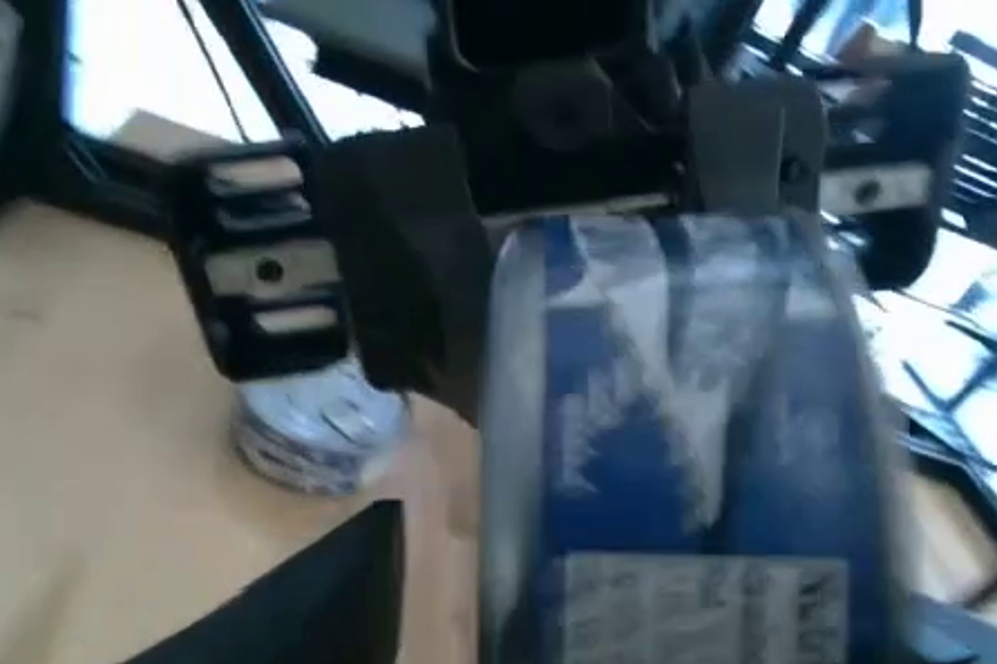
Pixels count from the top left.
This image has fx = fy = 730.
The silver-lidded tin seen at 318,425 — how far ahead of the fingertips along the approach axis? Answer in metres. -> Approx. 0.210 metres
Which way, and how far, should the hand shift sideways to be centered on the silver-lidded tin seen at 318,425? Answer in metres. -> 0.092 metres to the left
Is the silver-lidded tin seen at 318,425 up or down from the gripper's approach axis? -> Down
